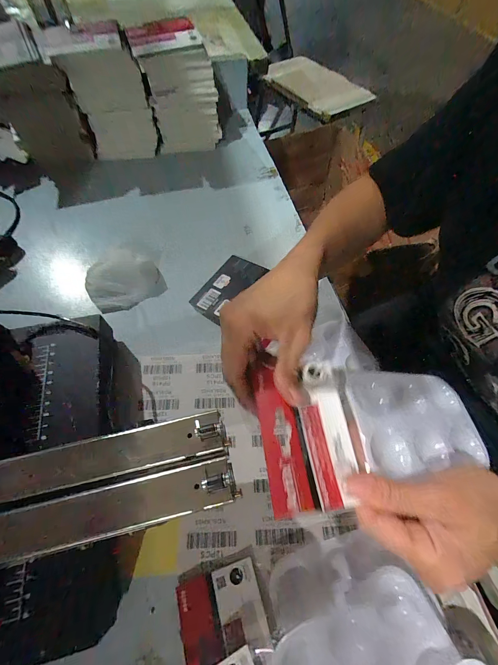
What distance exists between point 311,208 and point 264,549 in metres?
1.005

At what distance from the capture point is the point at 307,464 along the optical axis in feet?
0.630

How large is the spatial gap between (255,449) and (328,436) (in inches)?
4.06

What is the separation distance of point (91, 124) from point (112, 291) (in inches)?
12.13

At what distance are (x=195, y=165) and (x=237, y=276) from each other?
32.4 cm

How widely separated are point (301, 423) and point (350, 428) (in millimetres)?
38

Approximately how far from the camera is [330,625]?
206mm

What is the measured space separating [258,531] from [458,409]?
207mm

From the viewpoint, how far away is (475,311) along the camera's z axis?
0.733 feet

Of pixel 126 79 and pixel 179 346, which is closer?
pixel 179 346

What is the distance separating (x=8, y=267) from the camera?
37.1 cm

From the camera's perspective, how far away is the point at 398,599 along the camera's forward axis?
0.697 ft

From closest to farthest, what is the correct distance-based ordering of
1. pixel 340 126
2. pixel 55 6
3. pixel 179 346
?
pixel 179 346
pixel 55 6
pixel 340 126

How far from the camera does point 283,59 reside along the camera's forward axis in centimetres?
101.7

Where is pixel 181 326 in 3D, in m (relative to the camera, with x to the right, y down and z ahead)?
(-0.085, -0.007, 0.354)

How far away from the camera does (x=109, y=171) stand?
521 mm

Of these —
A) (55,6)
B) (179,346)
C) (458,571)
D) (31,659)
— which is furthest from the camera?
(55,6)

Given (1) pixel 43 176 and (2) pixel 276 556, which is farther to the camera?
(1) pixel 43 176

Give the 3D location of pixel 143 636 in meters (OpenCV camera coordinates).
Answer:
(-0.080, 0.232, 0.216)

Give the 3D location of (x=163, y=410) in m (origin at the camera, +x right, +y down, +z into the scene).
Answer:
(-0.091, 0.083, 0.299)

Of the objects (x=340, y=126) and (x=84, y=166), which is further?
(x=340, y=126)

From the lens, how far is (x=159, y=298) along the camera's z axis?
1.203 ft

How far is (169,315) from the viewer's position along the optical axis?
358mm
